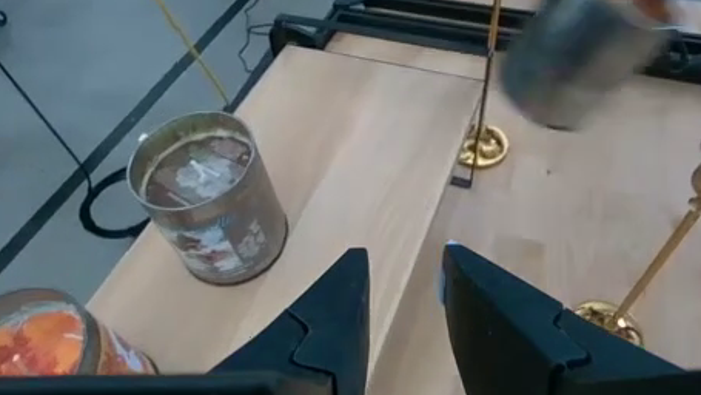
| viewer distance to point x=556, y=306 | 8 centimetres |
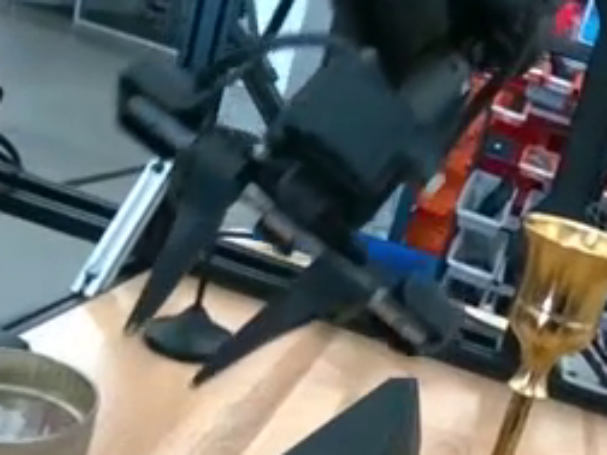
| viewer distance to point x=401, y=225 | 271 centimetres |
